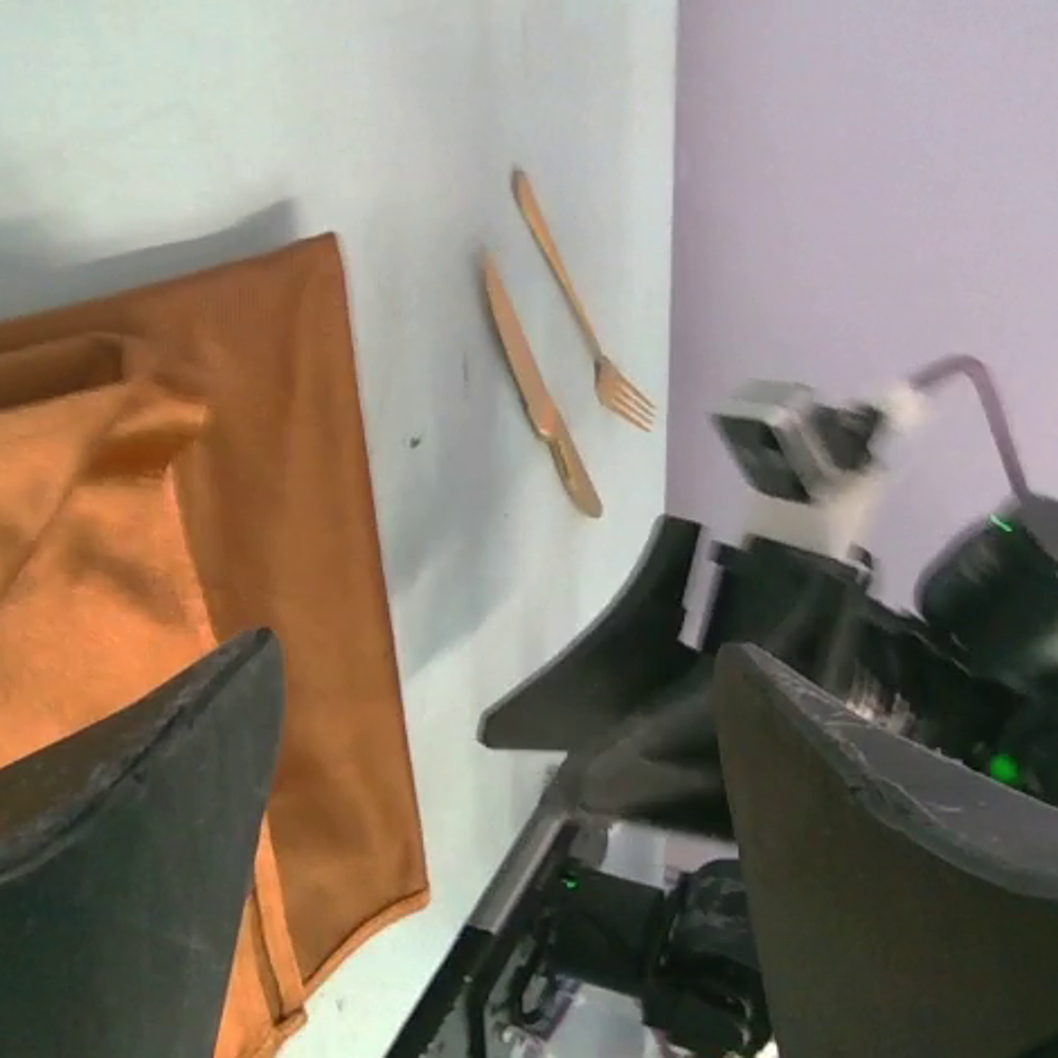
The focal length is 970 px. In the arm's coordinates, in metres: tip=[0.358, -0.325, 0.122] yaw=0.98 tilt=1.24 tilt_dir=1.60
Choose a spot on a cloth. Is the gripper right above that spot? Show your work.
Cloth: at (64, 485)
Spot straight below the gripper: (13, 578)
Offset right in the picture ~ 0.012 m
Offset up in the picture ~ 0.016 m
Picture right, in the arm's axes = (cos(yaw), sin(yaw)) = (cos(0.98), sin(0.98)) = (0.557, 0.830)
Picture up, in the arm's axes = (-sin(yaw), cos(yaw)) = (-0.830, 0.557)
Move = offset right * picture right + offset up * picture up = 0.012 * (0.557, 0.830) + 0.016 * (-0.830, 0.557) = (-0.007, 0.019) m
New position = tip + move = (0.358, -0.325) + (-0.007, 0.019) = (0.351, -0.306) m
Distance to move = sqrt((-0.007)**2 + 0.019**2) = 0.02025 m
Lined up (within 0.02 m)? 0.02025 >= 0.02, so no
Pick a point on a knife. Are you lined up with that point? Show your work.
Knife: at (548, 422)
Spot straight below the gripper: (13, 578)
Offset right in the picture ~ 0.311 m
Offset up in the picture ~ -0.020 m, ignoring height (the point only appears above the landing spot because of the viewpoint)
Picture right, in the arm's axes = (cos(yaw), sin(yaw)) = (cos(0.98), sin(0.98)) = (0.557, 0.830)
Picture up, in the arm's axes = (-sin(yaw), cos(yaw)) = (-0.830, 0.557)
Move = offset right * picture right + offset up * picture up = 0.311 * (0.557, 0.830) + (-0.020) * (-0.830, 0.557) = (0.190, 0.247) m
New position = tip + move = (0.358, -0.325) + (0.190, 0.247) = (0.548, -0.078) m
Distance to move = sqrt(0.190**2 + 0.247**2) = 0.312 m
Lined up (within 0.02 m)? 0.312 >= 0.02, so no
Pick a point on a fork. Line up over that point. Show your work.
Fork: at (620, 395)
Spot straight below the gripper: (13, 578)
Offset right in the picture ~ 0.426 m
Offset up in the picture ~ -0.023 m, ignoring height (the point only appears above the landing spot because of the viewpoint)
Picture right, in the arm's axes = (cos(yaw), sin(yaw)) = (cos(0.98), sin(0.98)) = (0.557, 0.830)
Picture up, in the arm's axes = (-sin(yaw), cos(yaw)) = (-0.830, 0.557)
Move = offset right * picture right + offset up * picture up = 0.426 * (0.557, 0.830) + (-0.023) * (-0.830, 0.557) = (0.256, 0.341) m
New position = tip + move = (0.358, -0.325) + (0.256, 0.341) = (0.614, 0.016) m
Distance to move = sqrt(0.256**2 + 0.341**2) = 0.426 m
Lined up before the move (within 0.02 m)? 0.426 >= 0.02, so no
